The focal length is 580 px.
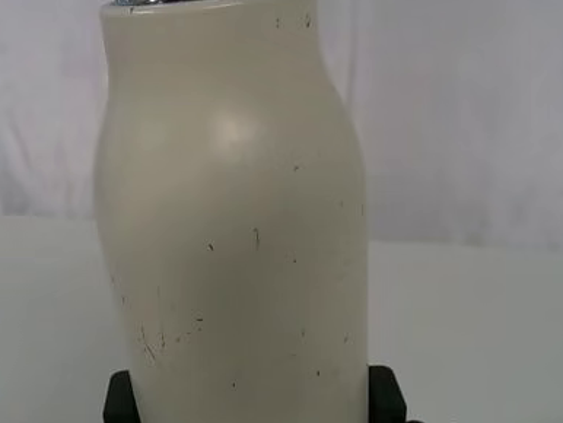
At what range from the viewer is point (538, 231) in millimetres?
536

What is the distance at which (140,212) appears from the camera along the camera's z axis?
0.12m

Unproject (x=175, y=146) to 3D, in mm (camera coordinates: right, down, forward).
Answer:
(-21, -13, 113)

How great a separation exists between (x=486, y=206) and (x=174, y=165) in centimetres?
47.3

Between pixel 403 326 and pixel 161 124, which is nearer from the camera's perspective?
pixel 161 124

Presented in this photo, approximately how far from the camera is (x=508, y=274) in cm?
45.5

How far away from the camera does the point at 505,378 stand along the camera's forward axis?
13.61 inches

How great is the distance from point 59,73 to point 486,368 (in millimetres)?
505

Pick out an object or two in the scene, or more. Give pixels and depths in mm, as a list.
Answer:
- cream bottle (234, 266): 118 mm

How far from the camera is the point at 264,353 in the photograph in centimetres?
12.9

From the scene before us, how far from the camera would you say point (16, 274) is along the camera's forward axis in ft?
1.67

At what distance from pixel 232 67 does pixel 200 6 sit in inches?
0.51

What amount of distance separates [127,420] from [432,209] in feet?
1.46

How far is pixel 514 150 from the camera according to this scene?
0.51m

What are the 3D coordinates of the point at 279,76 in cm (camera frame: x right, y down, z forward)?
(-0.1, -2.7, 11.5)

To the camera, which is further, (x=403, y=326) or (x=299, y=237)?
(x=403, y=326)

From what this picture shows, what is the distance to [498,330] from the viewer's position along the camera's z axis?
15.31 inches

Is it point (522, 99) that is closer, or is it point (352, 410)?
point (352, 410)
